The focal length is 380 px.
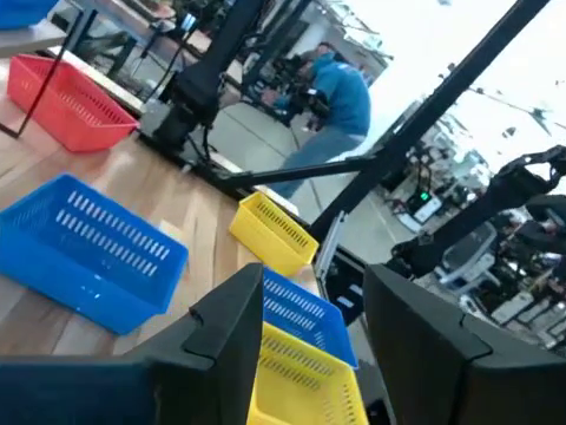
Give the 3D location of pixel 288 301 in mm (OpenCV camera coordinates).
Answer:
(8, 130, 557)

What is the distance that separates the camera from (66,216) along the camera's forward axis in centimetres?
40.9

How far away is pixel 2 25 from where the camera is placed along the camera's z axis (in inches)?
12.90

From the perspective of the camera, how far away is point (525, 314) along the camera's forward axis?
301.9cm

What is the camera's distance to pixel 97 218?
0.413 meters

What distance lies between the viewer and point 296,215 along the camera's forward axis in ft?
2.884

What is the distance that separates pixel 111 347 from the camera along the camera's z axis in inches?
13.64

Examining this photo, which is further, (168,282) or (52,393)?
(168,282)

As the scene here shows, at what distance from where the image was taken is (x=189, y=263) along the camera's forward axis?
52.2 centimetres

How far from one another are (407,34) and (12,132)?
3707 millimetres

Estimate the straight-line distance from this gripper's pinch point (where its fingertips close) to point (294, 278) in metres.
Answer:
0.600

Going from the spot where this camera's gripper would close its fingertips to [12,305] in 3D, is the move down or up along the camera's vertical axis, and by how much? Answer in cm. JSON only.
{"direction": "down", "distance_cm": 5.7}

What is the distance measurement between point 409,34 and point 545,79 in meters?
1.235

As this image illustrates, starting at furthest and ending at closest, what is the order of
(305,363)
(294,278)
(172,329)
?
1. (294,278)
2. (305,363)
3. (172,329)

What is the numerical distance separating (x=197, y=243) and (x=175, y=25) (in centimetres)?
145.1

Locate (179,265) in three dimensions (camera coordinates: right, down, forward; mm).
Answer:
(-110, 56, 407)

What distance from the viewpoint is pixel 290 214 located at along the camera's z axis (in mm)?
867

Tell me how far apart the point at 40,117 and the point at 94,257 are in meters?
0.250

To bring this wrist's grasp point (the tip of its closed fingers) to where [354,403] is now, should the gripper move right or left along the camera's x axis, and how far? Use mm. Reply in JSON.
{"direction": "right", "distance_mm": 71}

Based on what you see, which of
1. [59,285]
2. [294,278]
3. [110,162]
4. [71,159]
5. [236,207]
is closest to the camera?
[59,285]

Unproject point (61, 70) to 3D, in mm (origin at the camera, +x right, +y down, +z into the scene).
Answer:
(-345, -221, 595)

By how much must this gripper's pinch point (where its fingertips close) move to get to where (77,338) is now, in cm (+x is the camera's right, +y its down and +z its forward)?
(-19.1, 9.0, 22.2)

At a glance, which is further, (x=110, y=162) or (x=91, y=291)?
(x=110, y=162)

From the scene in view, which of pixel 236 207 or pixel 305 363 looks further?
pixel 236 207

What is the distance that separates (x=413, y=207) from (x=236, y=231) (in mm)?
3134

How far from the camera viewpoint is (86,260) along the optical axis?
1.328 ft

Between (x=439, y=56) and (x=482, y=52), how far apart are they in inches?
130.72
